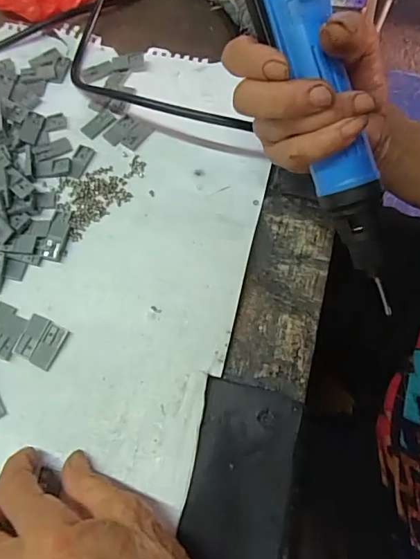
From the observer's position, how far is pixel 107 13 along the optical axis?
40.4 centimetres

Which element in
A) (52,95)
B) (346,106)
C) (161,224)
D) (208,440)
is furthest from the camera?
(52,95)

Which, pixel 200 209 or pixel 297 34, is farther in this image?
pixel 200 209

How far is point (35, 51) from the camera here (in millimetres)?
386

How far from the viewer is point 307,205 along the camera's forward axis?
32.8 centimetres

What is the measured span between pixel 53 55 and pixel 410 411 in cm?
40.3

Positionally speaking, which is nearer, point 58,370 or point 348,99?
point 348,99

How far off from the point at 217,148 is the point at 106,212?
100mm

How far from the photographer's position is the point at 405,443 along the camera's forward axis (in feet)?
1.022

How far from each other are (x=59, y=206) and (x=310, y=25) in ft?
0.688

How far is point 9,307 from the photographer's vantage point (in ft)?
0.984

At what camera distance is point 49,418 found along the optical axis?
27.6cm

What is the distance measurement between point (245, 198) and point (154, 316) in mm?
110

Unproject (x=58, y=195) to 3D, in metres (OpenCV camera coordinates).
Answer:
(-0.115, -0.064, 0.331)

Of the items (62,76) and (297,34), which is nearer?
(297,34)

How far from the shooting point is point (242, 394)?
0.272 meters

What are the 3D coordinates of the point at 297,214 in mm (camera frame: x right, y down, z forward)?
(63, -48, 327)

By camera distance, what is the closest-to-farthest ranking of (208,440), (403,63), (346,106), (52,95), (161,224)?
(346,106)
(208,440)
(161,224)
(52,95)
(403,63)

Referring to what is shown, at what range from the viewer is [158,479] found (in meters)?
0.260

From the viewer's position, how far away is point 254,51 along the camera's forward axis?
0.216 metres

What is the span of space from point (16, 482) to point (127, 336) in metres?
0.100

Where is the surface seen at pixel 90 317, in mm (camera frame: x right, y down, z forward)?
(-78, 24, 295)

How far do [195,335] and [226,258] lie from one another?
0.183 feet
